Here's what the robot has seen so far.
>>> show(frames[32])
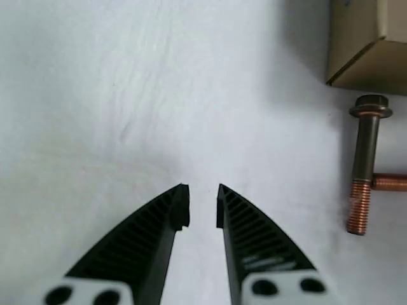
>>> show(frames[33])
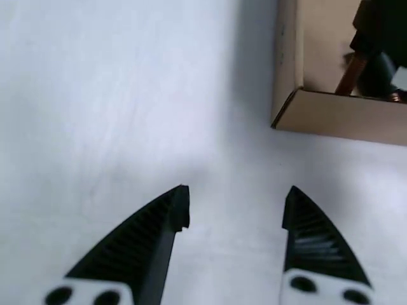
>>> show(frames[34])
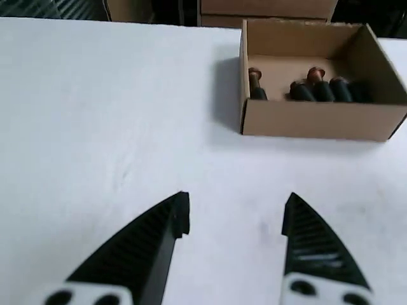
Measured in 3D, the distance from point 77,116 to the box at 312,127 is 232 millimeters.
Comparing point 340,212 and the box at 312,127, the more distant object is the box at 312,127.
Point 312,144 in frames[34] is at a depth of 275 millimeters.
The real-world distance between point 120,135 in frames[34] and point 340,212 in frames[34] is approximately 207 millimeters.
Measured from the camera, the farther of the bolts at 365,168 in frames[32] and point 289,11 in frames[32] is point 289,11 in frames[32].
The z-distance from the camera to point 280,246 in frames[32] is 92 millimeters.
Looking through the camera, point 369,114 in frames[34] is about 255 millimeters away.
